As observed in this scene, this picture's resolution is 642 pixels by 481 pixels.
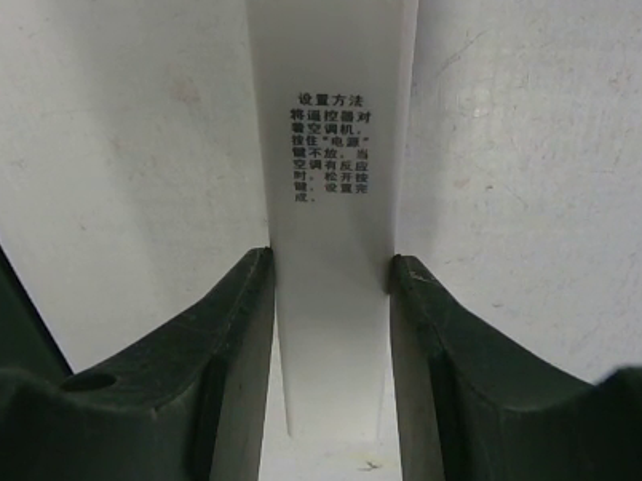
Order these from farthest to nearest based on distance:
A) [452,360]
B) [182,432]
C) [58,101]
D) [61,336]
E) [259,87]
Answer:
[61,336], [58,101], [259,87], [452,360], [182,432]

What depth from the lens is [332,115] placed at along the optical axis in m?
0.11

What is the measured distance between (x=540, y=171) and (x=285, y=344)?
79 mm

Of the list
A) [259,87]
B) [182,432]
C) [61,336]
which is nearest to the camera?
[182,432]

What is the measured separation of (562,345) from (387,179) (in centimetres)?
11.5

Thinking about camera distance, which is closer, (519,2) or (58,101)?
(519,2)

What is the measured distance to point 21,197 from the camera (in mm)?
174

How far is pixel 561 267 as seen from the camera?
0.18 meters

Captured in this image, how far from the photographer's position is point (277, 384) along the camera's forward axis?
0.23 m

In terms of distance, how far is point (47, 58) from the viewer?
142mm

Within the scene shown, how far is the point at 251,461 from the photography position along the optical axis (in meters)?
0.11

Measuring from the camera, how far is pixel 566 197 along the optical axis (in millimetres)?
161

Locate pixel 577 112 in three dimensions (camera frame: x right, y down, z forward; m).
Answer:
(0.060, -0.030, 0.143)

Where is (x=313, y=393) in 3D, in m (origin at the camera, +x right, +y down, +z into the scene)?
(-0.002, 0.042, 0.178)

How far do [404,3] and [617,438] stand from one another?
7.9 cm

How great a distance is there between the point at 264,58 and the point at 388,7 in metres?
0.02

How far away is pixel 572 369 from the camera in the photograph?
8.45 inches

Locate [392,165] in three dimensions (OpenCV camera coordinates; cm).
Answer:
(1.4, -1.5, 12.1)

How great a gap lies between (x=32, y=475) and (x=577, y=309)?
0.591 ft

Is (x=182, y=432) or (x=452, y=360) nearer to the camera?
(x=182, y=432)

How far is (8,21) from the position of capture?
13.6cm

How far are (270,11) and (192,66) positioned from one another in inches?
1.82

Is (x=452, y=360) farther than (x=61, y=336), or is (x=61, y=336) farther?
(x=61, y=336)
